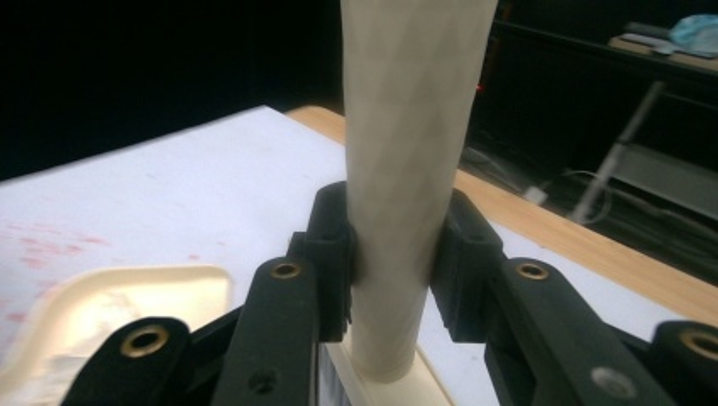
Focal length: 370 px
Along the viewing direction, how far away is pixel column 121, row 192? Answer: I'd estimate 33.9 cm.
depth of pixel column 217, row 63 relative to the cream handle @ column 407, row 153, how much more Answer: The gap is 102.0 cm.
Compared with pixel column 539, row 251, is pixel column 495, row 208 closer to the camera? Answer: No.
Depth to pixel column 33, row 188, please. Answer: It's 32.8 cm away.
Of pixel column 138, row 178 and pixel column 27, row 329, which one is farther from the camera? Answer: Probably pixel column 138, row 178.
